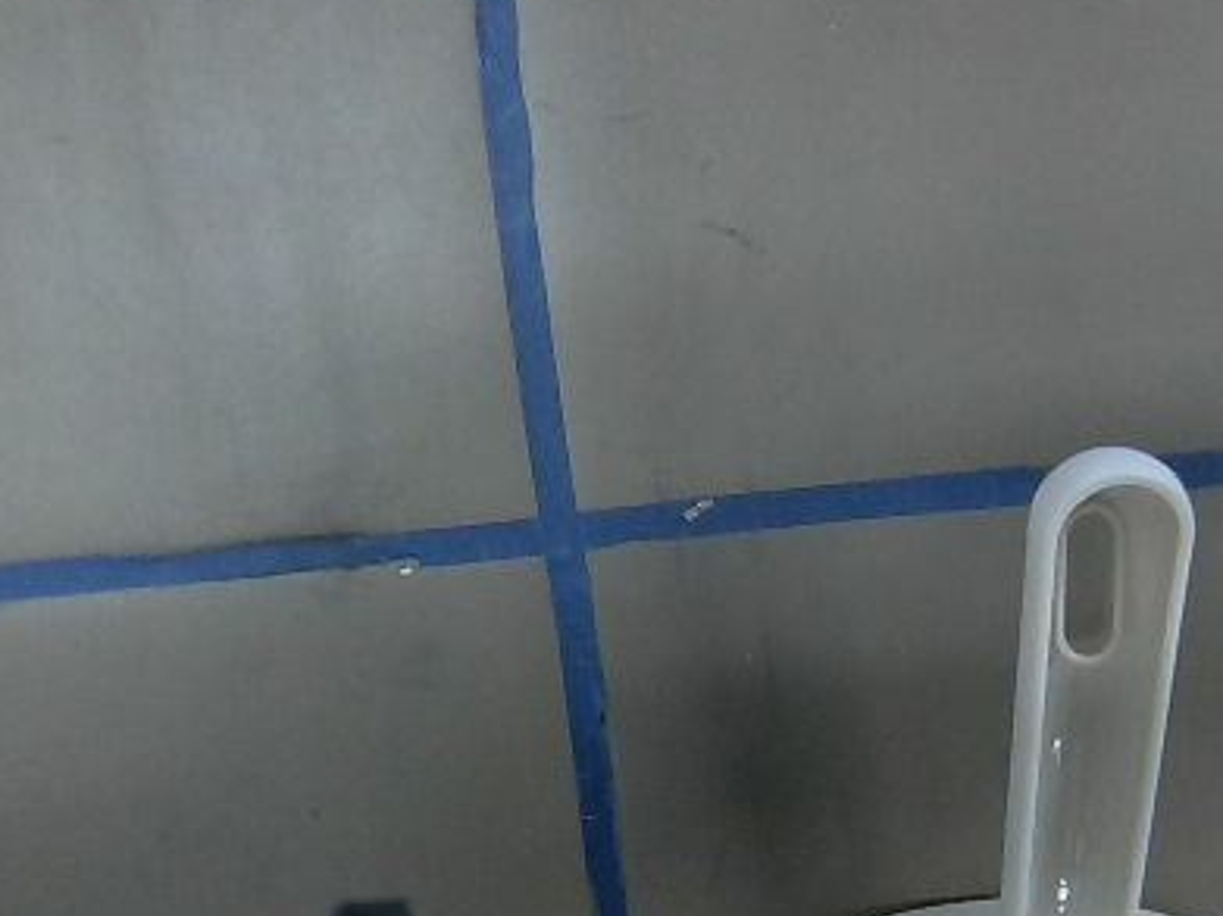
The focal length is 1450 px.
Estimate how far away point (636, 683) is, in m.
0.373
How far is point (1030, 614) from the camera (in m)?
0.374
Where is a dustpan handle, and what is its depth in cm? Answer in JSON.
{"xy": [1111, 511], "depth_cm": 36.9}
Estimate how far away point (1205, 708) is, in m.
0.379
